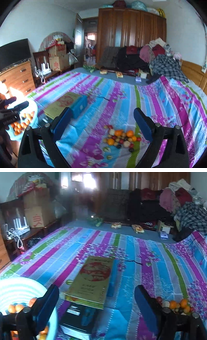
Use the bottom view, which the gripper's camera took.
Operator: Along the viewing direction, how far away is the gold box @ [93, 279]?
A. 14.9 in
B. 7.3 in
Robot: A.
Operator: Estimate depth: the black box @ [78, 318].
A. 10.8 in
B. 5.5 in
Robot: A.
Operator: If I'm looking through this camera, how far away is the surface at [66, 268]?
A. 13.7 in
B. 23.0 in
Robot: B.
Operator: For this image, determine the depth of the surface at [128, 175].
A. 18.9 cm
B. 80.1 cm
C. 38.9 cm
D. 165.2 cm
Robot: D.
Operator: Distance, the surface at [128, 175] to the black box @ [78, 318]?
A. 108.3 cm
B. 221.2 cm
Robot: B.
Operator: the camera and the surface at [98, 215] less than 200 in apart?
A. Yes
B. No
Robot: A.
